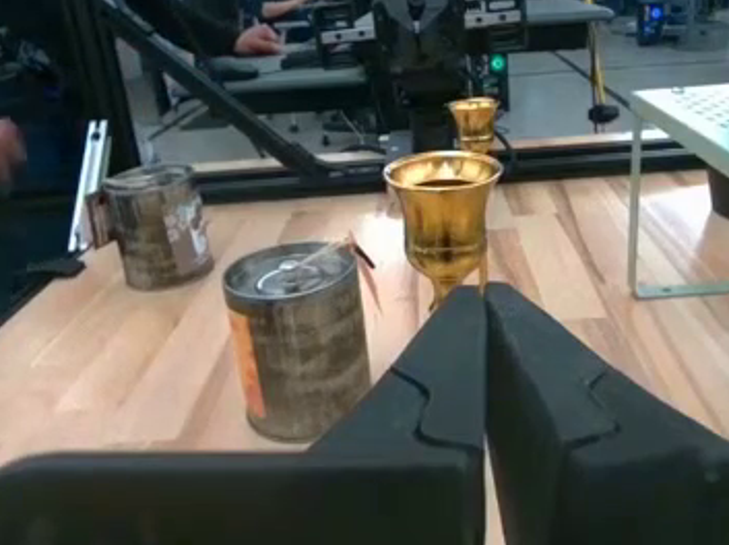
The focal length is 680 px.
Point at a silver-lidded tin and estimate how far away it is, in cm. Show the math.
Position in the image: (292, 283)
Endpoints: (237, 352), (365, 330)
Span in the image = sqrt((365 - 237)^2 + (352 - 330)^2) = 130 px
True span: about 7.0 cm
Distance = focal length * true span / span in the image = 680 * 7.0 / 130 = 36.6 cm
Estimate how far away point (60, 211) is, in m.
0.782
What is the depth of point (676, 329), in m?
0.451
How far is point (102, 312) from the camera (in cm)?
53.9
